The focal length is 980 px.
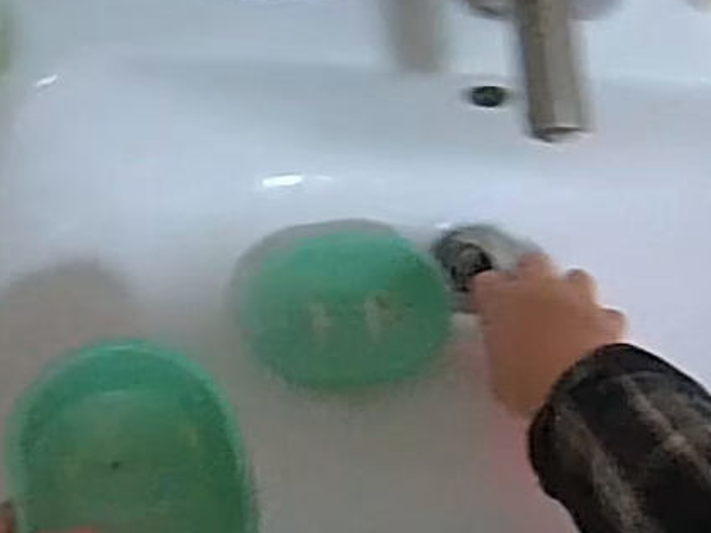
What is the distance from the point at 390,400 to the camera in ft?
2.107

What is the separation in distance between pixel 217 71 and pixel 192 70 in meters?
0.016

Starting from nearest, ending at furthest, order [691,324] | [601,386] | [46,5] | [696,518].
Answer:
[696,518] < [601,386] < [46,5] < [691,324]

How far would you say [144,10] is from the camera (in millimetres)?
600

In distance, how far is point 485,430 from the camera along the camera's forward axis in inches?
24.58

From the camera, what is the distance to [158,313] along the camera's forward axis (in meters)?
0.651

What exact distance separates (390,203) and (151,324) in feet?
0.585

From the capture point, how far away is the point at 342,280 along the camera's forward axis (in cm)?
67.1

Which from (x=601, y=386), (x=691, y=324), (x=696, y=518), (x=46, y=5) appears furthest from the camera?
(x=691, y=324)

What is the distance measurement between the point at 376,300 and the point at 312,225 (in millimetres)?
69

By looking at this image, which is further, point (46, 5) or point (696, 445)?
point (46, 5)

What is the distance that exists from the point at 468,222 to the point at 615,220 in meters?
0.102

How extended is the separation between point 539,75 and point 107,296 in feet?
1.040

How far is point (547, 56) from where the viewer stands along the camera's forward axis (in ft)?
1.415

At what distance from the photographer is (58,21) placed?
0.581 meters

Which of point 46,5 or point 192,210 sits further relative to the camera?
point 192,210

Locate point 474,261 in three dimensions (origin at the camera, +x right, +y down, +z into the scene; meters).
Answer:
(0.084, -0.004, 0.677)

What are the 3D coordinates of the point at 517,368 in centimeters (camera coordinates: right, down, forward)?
(9.3, 5.7, 55.0)

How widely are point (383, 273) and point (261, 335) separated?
0.302 feet

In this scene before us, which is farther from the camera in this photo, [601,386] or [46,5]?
[46,5]

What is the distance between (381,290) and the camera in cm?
66.5

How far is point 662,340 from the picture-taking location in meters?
0.646

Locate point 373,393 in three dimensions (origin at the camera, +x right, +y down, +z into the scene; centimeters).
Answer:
(1.3, 8.3, 64.4)
